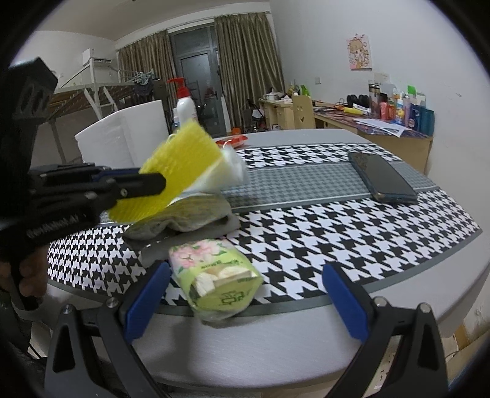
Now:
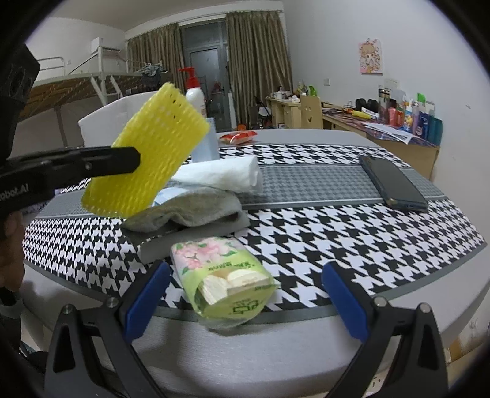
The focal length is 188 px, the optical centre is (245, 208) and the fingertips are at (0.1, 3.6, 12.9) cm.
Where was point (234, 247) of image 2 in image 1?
[225, 247]
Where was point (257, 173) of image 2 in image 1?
[246, 178]
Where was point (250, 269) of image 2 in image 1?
[239, 266]
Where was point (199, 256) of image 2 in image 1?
[193, 257]
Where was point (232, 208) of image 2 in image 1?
[222, 212]
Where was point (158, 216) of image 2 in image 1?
[156, 225]
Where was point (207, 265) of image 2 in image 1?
[200, 264]
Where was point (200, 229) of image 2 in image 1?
[195, 233]
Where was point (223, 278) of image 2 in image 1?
[214, 274]
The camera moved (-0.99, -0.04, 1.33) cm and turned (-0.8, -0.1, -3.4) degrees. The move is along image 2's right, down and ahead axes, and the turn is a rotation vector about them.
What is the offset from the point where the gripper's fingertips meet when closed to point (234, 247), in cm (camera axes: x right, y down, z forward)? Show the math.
Same point in image 1: (225, 247)
Lens distortion: small
With the camera's turn undone = (225, 247) rotated by (0.8, 0.1, 3.4) degrees = (223, 243)
Disparity in x = 223 - 234 = -11 px
Pixels from centre = 223 - 245 = -22 px
Depth = (focal length · move right - pixels from centre · move ahead) / disparity = (188 · (-0.99) - (-22) · 1.33) / (-11) = (-186.12 - (-29.26)) / (-11) = -156.86 / (-11) = 14.3 cm
Right of the camera = (x - centre x) · depth / focal length = (234 - 245) · 14.3 / 188 = -0.8 cm
Down from the camera = (y - centre y) · depth / focal length = (247 - 208) · 14.3 / 188 = 3.0 cm
From the fingertips = (right, down, depth) - fingertips = (-0.8, 3.0, 14.3) - (0.1, 3.6, 12.9) = (-0.9, -0.6, 1.4) cm
Would the fingertips close on that exact spot? maybe
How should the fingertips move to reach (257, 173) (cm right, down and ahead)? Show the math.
Same point in image 1: (246, 178)
Lens distortion: small
With the camera's turn undone = (246, 178) rotated by (0.8, 0.1, 3.4) degrees = (248, 175)
Disparity in x = 248 - 257 = -9 px, too small to triangulate
Estimated depth ≈ 18.2 cm
Right of the camera = (x - centre x) · depth / focal length = (257 - 245) · 18.2 / 188 = 1.2 cm
Down from the camera = (y - centre y) · depth / focal length = (173 - 208) · 18.2 / 188 = -3.4 cm
From the fingertips = (right, down, depth) - fingertips = (1.2, -3.4, 18.2) - (0.1, 3.6, 12.9) = (1.1, -7.0, 5.3) cm
Would the fingertips close on that exact spot? no
